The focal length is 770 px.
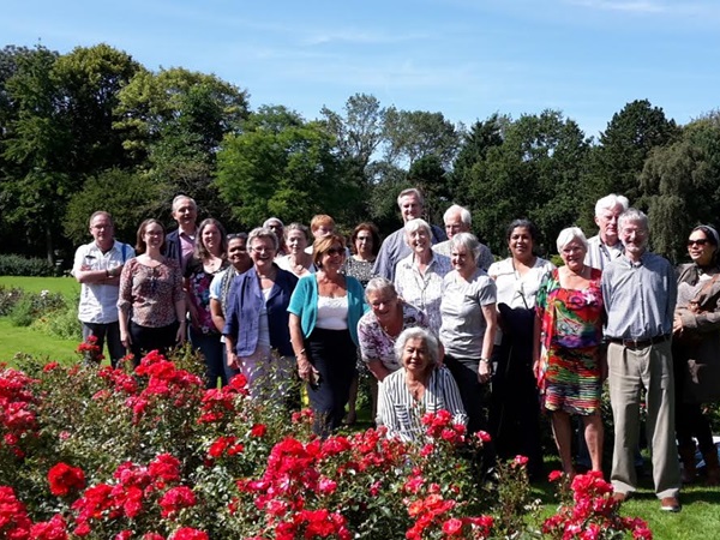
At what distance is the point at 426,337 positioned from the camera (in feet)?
13.8

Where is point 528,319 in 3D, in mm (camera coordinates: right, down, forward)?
(1148, 339, 5181)

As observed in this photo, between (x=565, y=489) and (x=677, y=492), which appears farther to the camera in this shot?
(x=677, y=492)

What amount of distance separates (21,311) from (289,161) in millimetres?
28042

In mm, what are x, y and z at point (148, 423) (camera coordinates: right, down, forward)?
(-1068, 774, 3949)

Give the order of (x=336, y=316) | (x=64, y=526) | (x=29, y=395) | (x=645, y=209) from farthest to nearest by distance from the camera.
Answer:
(x=645, y=209) > (x=336, y=316) > (x=29, y=395) > (x=64, y=526)

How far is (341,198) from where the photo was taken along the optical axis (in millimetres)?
45497

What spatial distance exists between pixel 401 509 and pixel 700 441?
3144mm

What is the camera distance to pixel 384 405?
14.3ft

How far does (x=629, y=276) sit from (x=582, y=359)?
0.60m

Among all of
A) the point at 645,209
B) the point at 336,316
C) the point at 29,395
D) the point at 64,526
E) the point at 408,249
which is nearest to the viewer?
the point at 64,526

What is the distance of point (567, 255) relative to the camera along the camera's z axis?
4777 millimetres

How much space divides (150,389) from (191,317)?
2513 mm

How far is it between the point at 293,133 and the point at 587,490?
4279cm

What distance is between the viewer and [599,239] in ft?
17.8

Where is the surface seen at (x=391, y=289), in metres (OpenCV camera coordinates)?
(0.20, 0.12, 4.69)

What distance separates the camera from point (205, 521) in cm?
290

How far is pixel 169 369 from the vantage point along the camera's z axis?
4.10 meters

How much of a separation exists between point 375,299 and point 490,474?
1.27 meters

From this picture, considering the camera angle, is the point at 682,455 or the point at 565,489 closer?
the point at 565,489

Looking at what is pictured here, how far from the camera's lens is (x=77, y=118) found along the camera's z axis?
158 ft

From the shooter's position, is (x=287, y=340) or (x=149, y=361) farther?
(x=287, y=340)

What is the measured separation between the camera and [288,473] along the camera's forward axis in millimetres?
2773
